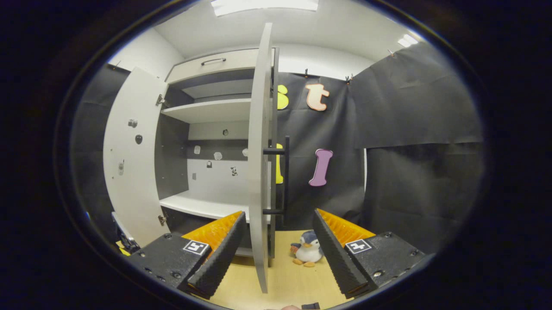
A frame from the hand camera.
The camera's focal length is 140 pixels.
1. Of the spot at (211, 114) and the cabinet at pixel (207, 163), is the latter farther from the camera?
yes
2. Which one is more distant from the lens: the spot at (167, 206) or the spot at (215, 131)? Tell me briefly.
Probably the spot at (215, 131).
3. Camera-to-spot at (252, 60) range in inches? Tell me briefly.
Its depth is about 16.1 inches.
